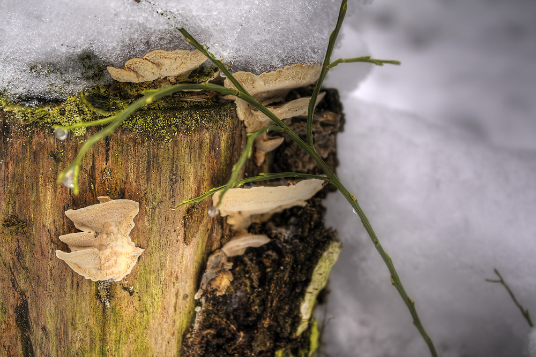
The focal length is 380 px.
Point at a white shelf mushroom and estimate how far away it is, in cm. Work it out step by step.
Pixel: (102, 241)
Edge pixels: (86, 278), (119, 200)
Apparent size = √((119 - 86)² + (278 - 200)²) = 85 px
Actual size ≈ 2.4 cm
Distance = focal length · actual size / apparent size = 380 · 2.4 / 85 = 10.7 cm
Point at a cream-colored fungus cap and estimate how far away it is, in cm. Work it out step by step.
Pixel: (262, 201)
Edge pixels: (220, 212), (321, 187)
Apparent size = √((321 - 220)² + (212 - 187)²) = 104 px
Actual size ≈ 3.4 cm
Distance = focal length · actual size / apparent size = 380 · 3.4 / 104 = 12.4 cm
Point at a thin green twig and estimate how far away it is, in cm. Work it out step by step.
Pixel: (250, 181)
Edge pixels: (171, 209), (327, 177)
Apparent size = √((327 - 171)² + (209 - 177)²) = 159 px
Actual size ≈ 4.3 cm
Distance = focal length · actual size / apparent size = 380 · 4.3 / 159 = 10.3 cm
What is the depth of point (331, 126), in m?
0.135
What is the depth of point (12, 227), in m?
0.108
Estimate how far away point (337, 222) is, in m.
0.165
